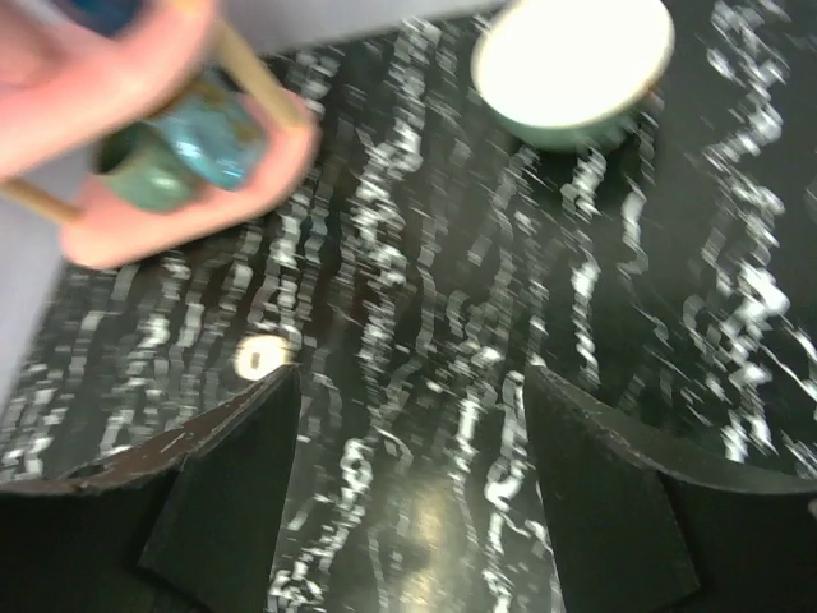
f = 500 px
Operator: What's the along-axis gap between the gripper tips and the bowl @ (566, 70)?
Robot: 0.38 m
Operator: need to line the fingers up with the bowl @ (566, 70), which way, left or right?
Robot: Right
